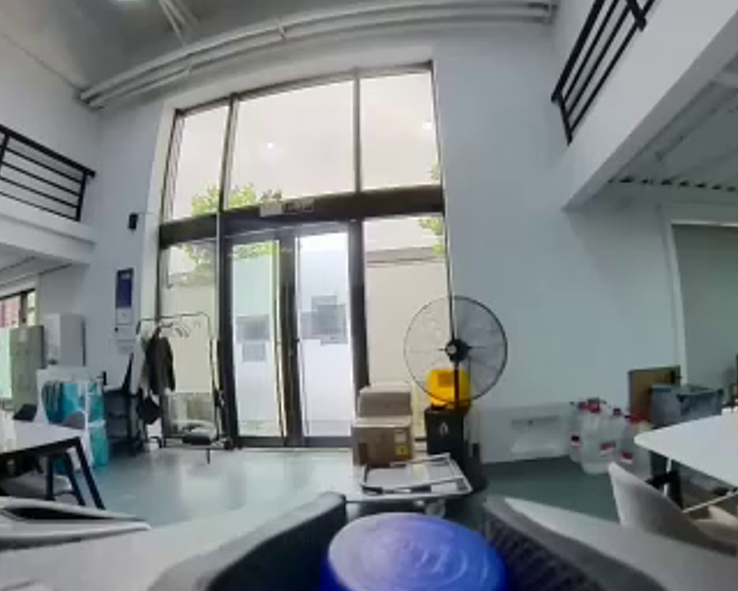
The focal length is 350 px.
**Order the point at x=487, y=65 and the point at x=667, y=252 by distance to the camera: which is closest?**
The point at x=667, y=252.

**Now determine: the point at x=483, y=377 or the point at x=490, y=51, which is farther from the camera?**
The point at x=490, y=51.

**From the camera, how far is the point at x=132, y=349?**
3.78 m.

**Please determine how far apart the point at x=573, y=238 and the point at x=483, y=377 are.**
1.70 m.

